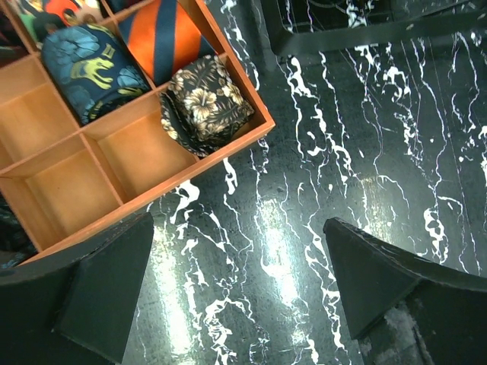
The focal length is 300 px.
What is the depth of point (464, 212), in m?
0.388
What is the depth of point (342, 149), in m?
0.369
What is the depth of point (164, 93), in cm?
28.9
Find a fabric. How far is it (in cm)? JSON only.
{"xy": [93, 71], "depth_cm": 25.9}
